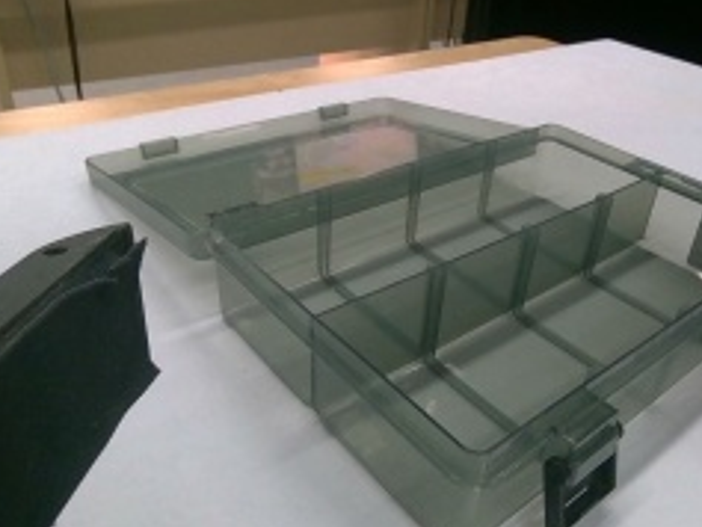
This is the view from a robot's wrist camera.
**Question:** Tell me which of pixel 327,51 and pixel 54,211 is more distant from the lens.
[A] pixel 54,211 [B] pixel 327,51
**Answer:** B

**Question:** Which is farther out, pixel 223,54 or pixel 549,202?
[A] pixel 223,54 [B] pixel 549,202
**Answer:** A

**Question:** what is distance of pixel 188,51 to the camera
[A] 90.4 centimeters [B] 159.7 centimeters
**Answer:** B

